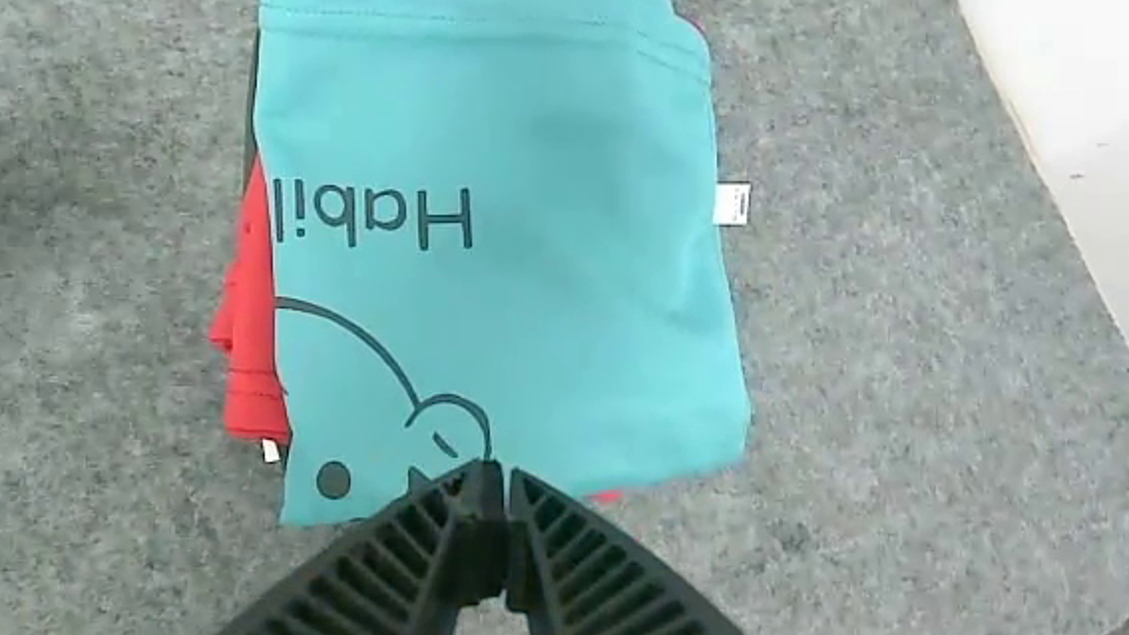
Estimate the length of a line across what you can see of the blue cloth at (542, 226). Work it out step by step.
Actual size ≈ 13.6 cm
Edge pixels: (274, 246), (709, 215)
Apparent size = √((709 - 274)² + (246 - 215)²) = 436 px
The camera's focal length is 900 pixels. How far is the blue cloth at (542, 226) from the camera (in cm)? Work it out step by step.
Distance from the camera = focal length × actual size / apparent size = 900 × 13.6 / 436 = 28.1 cm
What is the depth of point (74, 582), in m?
0.29
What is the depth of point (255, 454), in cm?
31.3
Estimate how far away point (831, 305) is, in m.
0.38
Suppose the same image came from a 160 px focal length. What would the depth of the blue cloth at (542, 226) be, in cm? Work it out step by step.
Distance from the camera = focal length × actual size / apparent size = 160 × 13.6 / 436 = 5.0 cm
